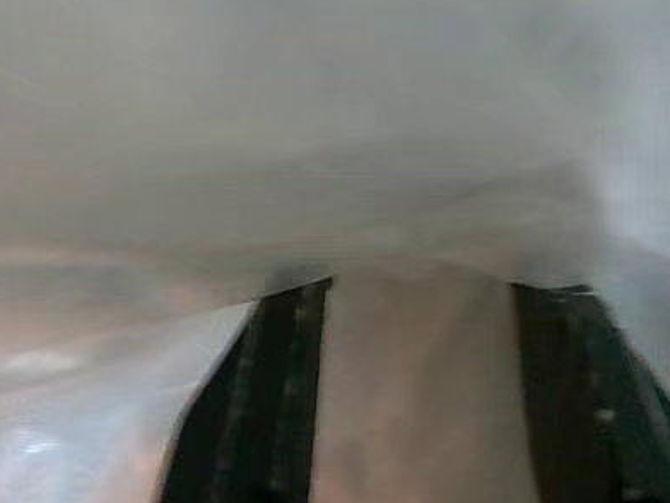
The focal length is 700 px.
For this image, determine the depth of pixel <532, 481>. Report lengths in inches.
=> 3.4
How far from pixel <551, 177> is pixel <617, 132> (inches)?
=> 0.4
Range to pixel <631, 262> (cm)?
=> 9.1
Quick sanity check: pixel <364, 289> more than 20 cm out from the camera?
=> No
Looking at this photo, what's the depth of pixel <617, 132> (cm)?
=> 8.2
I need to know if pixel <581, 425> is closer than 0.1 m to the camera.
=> Yes
